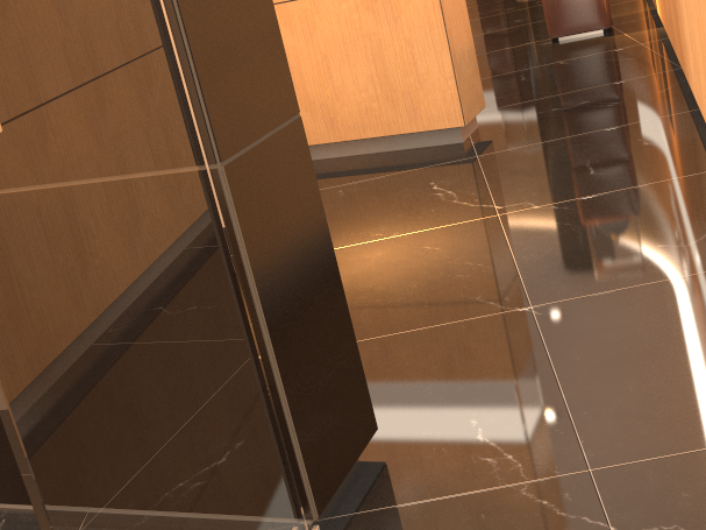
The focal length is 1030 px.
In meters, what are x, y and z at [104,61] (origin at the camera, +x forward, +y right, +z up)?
(1.79, -0.44, 0.36)

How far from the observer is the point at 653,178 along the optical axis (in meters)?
4.35

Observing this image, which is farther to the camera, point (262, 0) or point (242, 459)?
point (262, 0)

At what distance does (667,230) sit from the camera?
12.4 feet

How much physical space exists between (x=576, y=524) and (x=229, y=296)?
912mm

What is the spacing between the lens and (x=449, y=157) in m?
5.40

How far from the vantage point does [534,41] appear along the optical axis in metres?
8.08

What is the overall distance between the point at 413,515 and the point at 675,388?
0.80 m

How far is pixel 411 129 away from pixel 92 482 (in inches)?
168

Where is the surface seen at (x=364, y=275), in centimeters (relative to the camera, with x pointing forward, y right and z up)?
(405, 5, -4)

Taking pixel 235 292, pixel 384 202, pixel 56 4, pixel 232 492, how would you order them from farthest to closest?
pixel 384 202, pixel 235 292, pixel 232 492, pixel 56 4

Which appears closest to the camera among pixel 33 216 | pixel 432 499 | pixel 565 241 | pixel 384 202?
pixel 33 216

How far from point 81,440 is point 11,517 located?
1.50 meters

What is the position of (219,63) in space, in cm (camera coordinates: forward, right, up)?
(218, -29, 43)

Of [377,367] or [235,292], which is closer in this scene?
[235,292]

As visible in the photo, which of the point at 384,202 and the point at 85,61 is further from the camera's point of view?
the point at 384,202

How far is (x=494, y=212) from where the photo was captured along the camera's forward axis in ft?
14.5

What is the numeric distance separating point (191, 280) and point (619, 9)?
24.2 feet

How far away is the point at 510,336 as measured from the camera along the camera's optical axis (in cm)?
326

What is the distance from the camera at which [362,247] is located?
4.37m

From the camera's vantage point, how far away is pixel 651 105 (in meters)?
5.46

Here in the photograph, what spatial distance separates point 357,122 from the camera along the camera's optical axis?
18.9ft

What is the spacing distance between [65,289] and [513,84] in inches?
217
